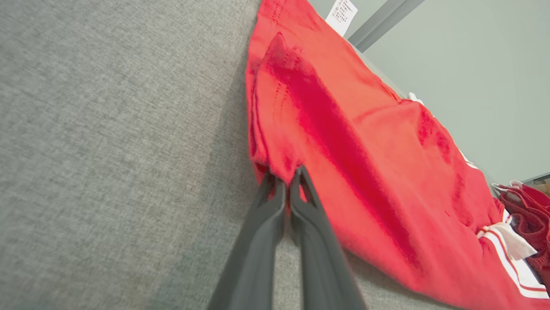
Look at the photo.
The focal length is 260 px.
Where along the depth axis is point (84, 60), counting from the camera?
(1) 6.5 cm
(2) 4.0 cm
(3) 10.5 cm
(3) 10.5 cm
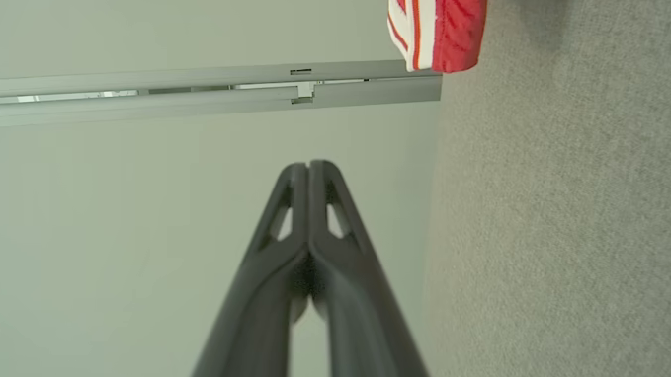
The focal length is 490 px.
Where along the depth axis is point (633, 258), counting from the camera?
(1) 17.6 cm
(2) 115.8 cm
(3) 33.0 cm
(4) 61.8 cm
(1) 17.6 cm
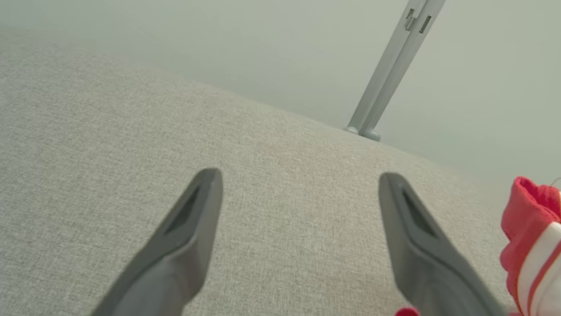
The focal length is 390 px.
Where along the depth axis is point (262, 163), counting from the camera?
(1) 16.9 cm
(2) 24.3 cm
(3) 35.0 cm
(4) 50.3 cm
(3) 35.0 cm
